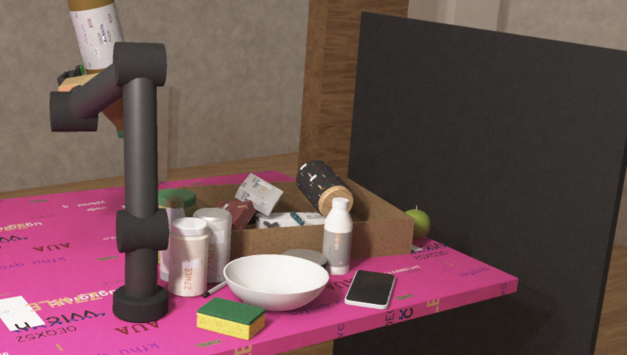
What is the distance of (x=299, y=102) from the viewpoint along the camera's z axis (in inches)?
218.62

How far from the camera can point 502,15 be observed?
4530 millimetres

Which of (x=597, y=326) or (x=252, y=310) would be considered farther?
(x=597, y=326)

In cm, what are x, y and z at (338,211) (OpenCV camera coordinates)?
(4.5, 6.3, 151.2)

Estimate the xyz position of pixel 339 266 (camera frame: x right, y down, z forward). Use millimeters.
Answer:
(48, 164, 1529)

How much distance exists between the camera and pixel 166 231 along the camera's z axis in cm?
126.2

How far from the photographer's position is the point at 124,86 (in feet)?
4.099

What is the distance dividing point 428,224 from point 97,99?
2.500ft

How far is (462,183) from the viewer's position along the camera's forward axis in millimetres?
2038

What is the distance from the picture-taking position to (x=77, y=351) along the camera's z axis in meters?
1.177

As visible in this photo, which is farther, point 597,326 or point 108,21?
point 597,326

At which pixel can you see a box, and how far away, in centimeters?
(259, 194), 167.5 centimeters

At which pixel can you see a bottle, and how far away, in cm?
(338,237), 151.3 cm

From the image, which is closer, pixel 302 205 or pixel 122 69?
pixel 122 69

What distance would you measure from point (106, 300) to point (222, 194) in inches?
19.37

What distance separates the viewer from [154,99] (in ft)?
4.133

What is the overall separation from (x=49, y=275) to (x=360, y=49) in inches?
46.30

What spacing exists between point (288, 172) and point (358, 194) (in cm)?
324.5

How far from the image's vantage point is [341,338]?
2508mm
